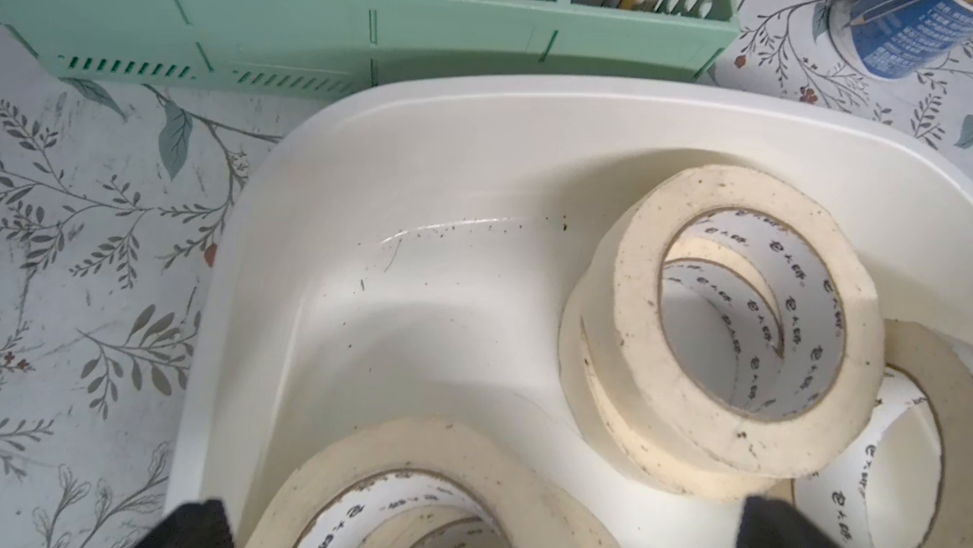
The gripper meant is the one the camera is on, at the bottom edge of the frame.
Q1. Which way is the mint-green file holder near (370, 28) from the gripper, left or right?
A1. left

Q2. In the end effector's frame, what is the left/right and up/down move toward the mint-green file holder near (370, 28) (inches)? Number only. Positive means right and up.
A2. (-1.8, 1.6)

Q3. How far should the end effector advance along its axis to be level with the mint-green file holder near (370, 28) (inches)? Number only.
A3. 7.7

